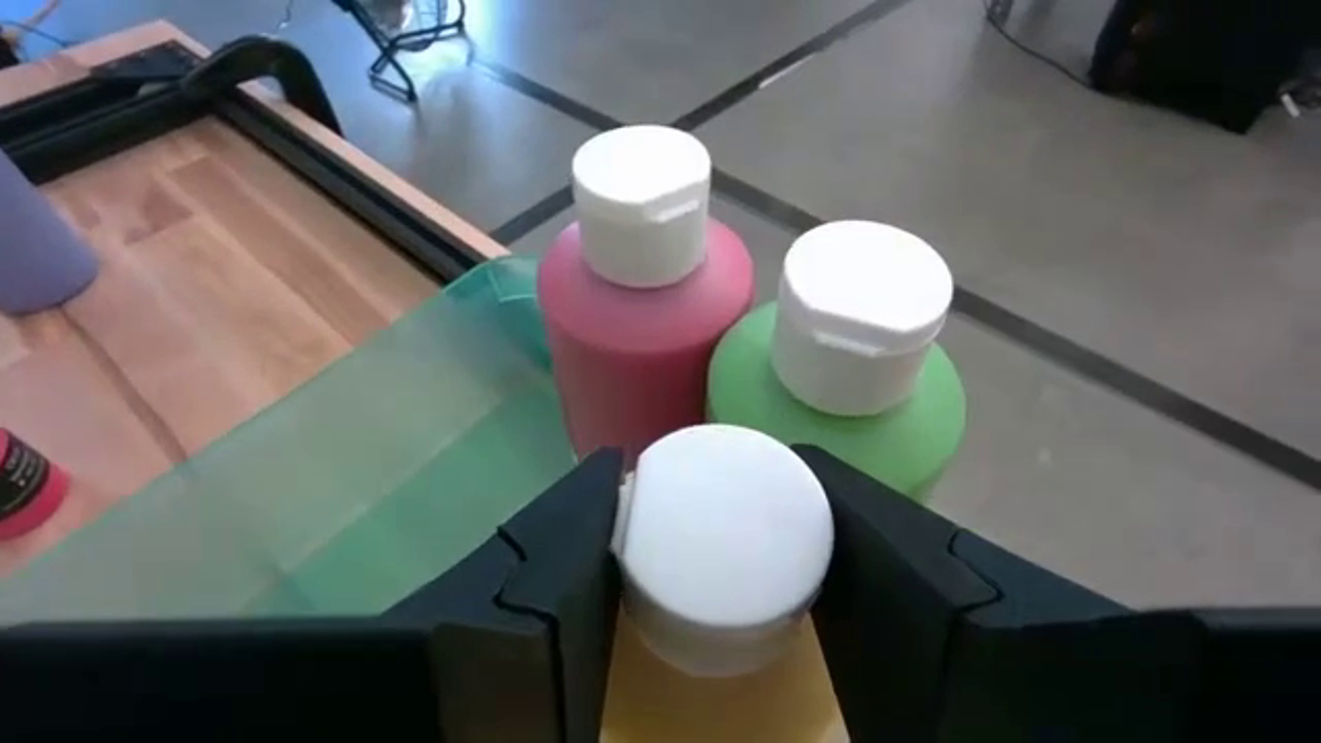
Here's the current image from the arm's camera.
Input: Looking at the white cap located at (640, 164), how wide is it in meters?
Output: Around 0.025m
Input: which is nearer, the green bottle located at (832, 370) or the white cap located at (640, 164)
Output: The green bottle
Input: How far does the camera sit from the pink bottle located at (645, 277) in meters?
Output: Around 0.134m
